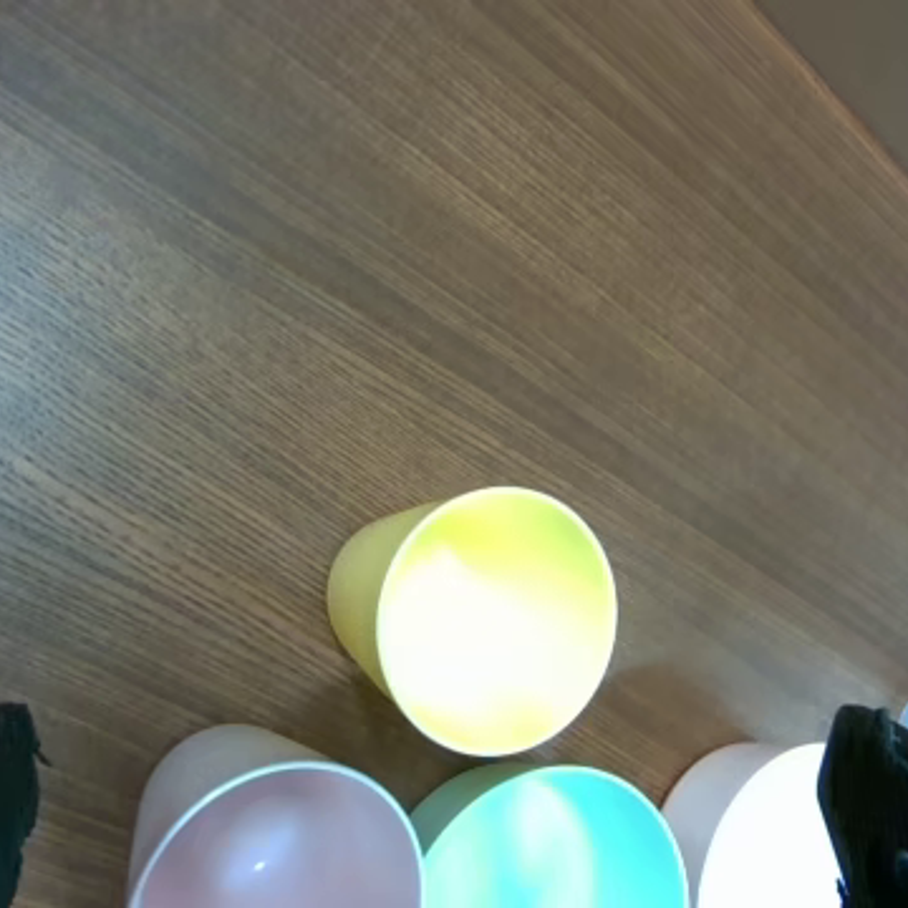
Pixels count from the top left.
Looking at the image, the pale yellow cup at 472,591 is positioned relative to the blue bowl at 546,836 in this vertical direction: up.
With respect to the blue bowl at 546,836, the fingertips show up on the left side of the frame.
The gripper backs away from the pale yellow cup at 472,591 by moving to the left.
